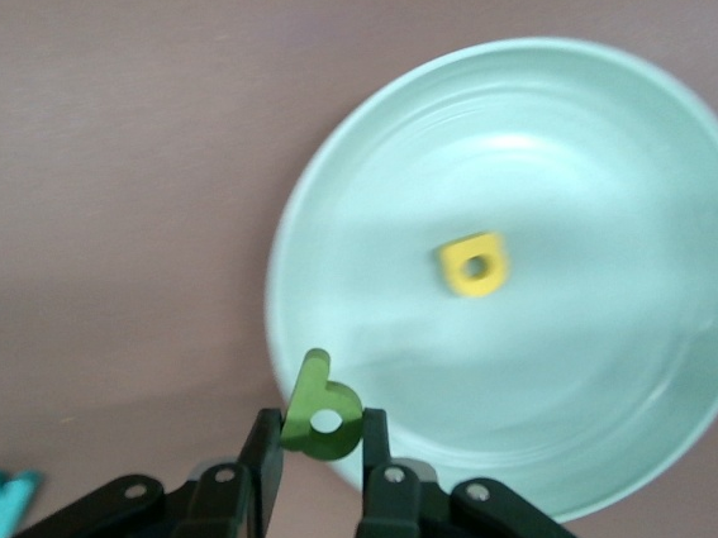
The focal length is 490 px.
Range to the olive-green letter at x=324, y=410? Roughly is fine. Answer in a sentence. The depth is 15 centimeters.
Camera-to-point at x=172, y=139 range? Roughly is fine. Tell me briefly. About 20 centimeters.
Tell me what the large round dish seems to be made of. It seems to be made of smooth, shiny plastic.
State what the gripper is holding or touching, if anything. The gripper is holding a green piece shaped like the letter b.
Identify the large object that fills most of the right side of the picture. It is a round, pale green plate.
Give me the direct distance from the green plate at x=580, y=146 to the yellow letter at x=474, y=265. Roughly is fine. Tell me briefly. Just about 7 centimeters.
Tell me how far into the scene the green plate at x=580, y=146 sits, measured from the camera. Roughly is fine. Tell me briefly. Close to 20 centimeters.
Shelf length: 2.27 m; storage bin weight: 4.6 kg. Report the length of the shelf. 2.27 m
